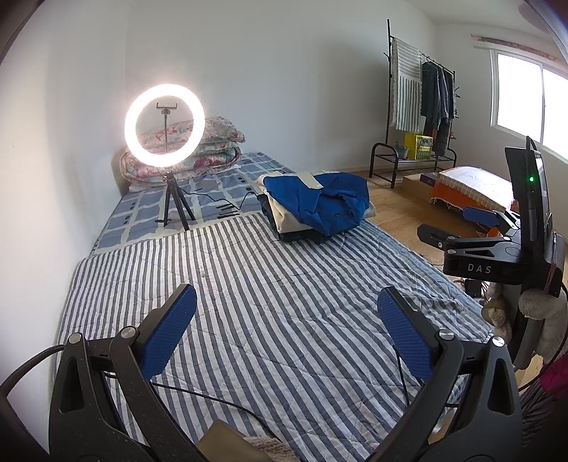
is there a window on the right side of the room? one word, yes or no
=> yes
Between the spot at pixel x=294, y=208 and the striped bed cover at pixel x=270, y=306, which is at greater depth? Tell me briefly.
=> The spot at pixel x=294, y=208.
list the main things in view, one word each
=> bed, tripod, rack, clothes, window, bedding, cables, grippers
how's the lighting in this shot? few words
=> bright, window blown out
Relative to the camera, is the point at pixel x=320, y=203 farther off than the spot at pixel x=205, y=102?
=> No.
